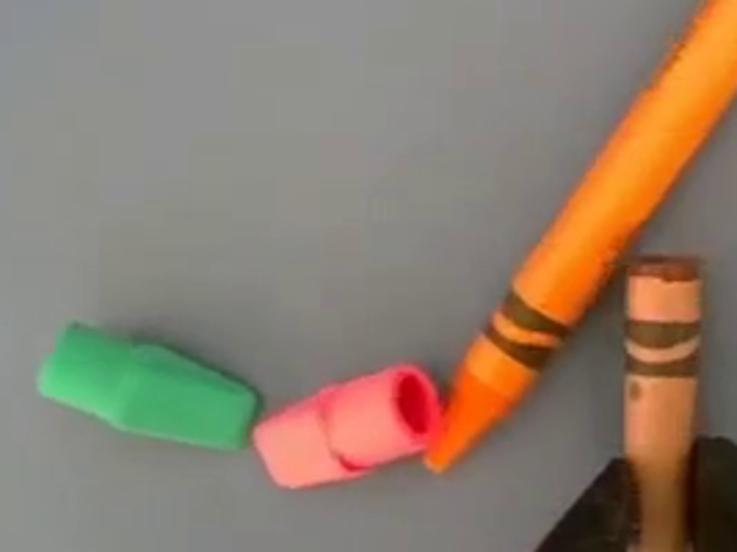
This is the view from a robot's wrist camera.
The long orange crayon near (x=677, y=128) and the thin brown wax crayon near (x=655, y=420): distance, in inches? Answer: 1.3 in
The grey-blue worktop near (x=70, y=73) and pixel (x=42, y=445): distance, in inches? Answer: 1.9 in
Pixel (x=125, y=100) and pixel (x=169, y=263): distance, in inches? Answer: 0.8 in
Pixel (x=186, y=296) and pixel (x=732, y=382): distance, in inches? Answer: 2.8 in
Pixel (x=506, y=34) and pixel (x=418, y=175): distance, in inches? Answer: 0.8 in
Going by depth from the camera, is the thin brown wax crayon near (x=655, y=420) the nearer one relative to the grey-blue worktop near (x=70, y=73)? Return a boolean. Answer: true
